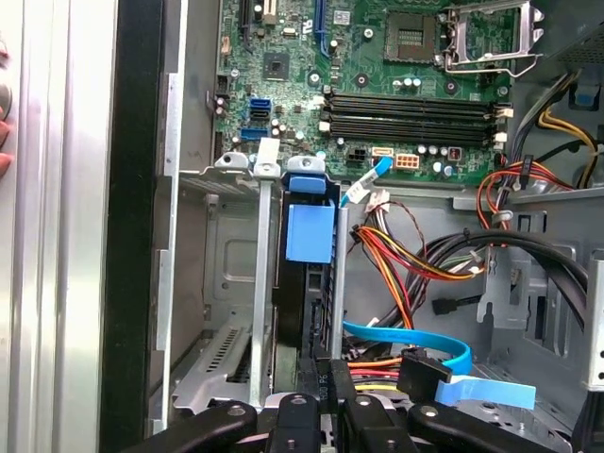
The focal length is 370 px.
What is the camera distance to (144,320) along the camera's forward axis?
0.16 m

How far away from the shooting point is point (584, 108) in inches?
12.69

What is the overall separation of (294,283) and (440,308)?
0.20 metres

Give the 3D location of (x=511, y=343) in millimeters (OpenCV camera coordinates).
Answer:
(165, 88, 293)

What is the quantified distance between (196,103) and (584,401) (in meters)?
0.31

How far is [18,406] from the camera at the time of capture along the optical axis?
13.11 inches

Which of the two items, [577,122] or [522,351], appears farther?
[577,122]

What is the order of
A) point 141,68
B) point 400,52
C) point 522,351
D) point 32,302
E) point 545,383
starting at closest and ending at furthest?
point 141,68, point 545,383, point 522,351, point 400,52, point 32,302

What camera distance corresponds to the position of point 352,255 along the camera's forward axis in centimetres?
32.7

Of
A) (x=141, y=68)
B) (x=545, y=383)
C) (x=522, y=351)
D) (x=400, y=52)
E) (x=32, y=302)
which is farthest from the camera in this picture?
(x=32, y=302)

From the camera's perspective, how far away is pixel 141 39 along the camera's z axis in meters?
0.15

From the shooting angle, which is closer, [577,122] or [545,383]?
[545,383]

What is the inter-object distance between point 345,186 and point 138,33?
0.20 m

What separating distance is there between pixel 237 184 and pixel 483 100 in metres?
0.23

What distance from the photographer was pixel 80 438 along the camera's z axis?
337 mm

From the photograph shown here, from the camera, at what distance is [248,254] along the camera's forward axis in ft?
1.08

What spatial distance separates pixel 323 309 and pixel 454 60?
0.25 m

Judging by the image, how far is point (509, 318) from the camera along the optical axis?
274 millimetres

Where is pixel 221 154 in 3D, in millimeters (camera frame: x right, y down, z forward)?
(-67, -64, 311)

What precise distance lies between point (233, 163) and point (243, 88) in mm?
166

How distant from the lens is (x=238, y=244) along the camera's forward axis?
0.33 metres

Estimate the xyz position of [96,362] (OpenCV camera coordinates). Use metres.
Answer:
(-0.186, 0.119, 0.334)

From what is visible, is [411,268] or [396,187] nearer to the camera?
[411,268]
